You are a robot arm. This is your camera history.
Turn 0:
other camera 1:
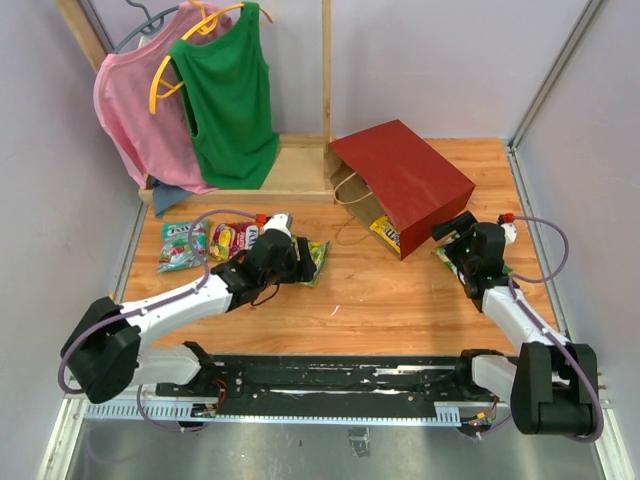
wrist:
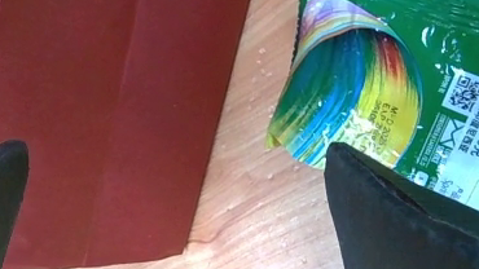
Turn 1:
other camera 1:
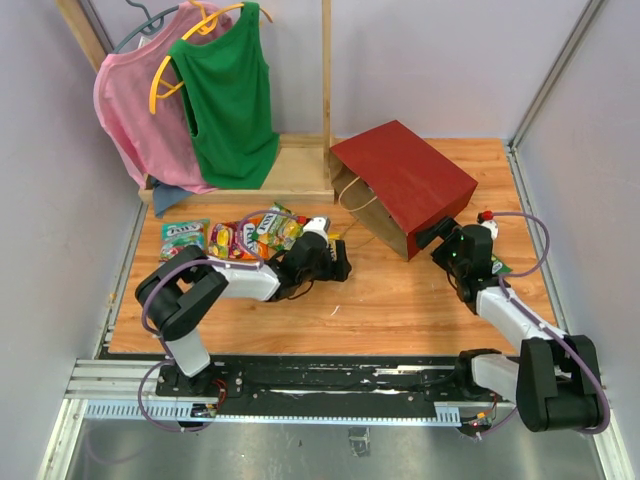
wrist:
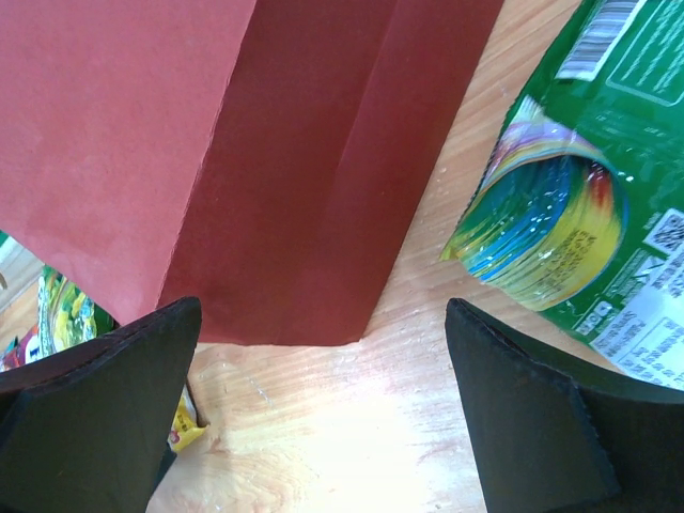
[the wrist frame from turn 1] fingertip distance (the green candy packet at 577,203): 9.3 centimetres
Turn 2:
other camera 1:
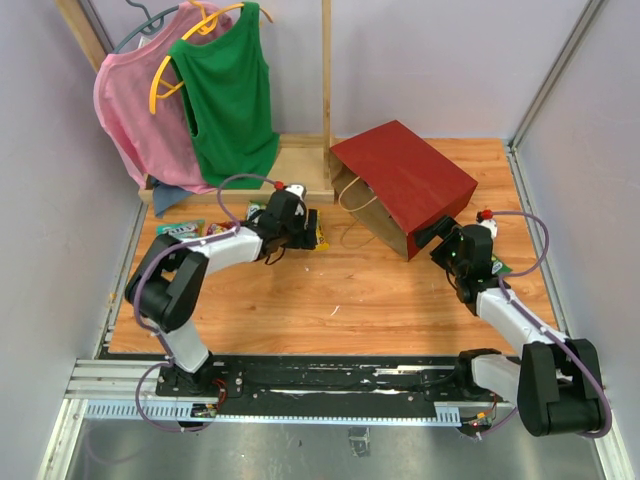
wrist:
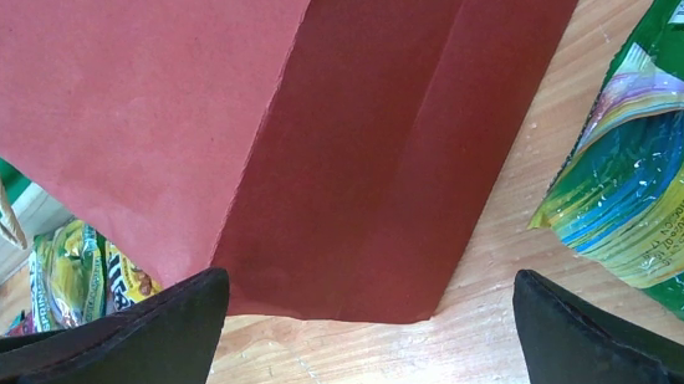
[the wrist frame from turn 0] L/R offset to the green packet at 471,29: 8.7 centimetres right
